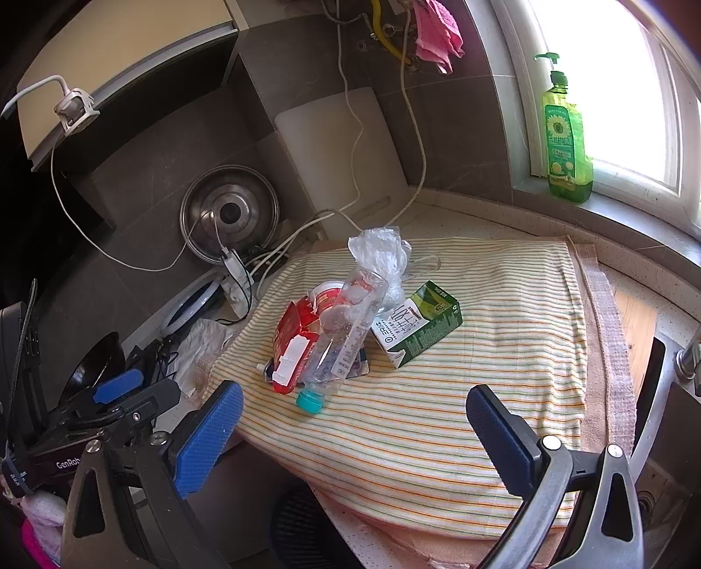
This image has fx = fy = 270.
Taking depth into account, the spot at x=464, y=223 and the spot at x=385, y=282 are 30.7 cm apart.
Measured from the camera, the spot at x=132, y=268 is 62.4 cm away.
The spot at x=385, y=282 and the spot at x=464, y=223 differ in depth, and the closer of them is the spot at x=385, y=282.
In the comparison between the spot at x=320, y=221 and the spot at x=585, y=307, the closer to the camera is the spot at x=585, y=307.
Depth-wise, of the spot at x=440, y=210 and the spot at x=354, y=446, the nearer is the spot at x=354, y=446.
